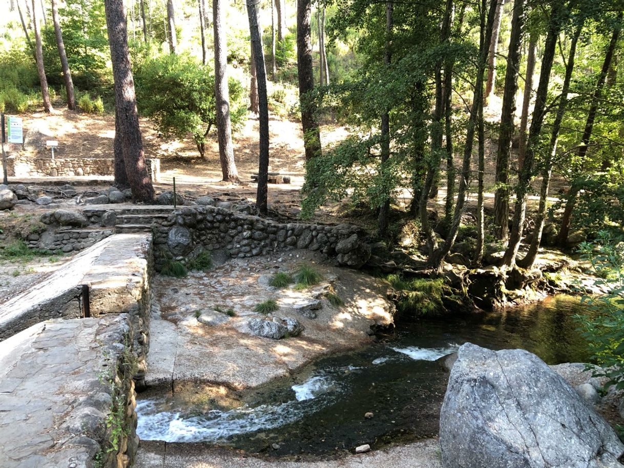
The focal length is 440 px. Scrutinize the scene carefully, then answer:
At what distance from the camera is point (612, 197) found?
348 inches

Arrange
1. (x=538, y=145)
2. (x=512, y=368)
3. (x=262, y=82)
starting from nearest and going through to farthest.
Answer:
(x=512, y=368) → (x=538, y=145) → (x=262, y=82)

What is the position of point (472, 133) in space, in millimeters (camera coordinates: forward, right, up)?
(9039, 3302, 2076)

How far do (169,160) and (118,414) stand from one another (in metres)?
17.6

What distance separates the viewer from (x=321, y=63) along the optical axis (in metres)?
23.4

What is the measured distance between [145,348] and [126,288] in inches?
43.6

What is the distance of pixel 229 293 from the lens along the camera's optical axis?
8914 mm

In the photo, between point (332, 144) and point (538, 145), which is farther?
point (332, 144)

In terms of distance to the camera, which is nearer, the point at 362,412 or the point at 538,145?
the point at 362,412

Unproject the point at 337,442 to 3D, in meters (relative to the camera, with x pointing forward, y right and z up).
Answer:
(5.09, 0.30, -2.42)

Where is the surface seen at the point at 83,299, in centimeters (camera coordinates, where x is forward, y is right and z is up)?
(522, -272, -78)

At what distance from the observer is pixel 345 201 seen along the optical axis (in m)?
13.6

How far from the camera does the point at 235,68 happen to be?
2647 cm

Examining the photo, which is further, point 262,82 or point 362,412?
point 262,82

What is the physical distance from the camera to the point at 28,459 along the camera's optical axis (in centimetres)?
252

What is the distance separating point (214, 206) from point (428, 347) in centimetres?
635

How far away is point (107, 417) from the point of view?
3.01m

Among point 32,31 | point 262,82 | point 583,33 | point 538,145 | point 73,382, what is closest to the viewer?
point 73,382

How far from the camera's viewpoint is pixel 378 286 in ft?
32.7

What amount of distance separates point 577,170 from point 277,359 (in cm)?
740

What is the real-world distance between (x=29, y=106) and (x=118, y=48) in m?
13.7

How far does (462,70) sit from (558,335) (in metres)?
5.67

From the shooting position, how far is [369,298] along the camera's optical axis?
948 centimetres
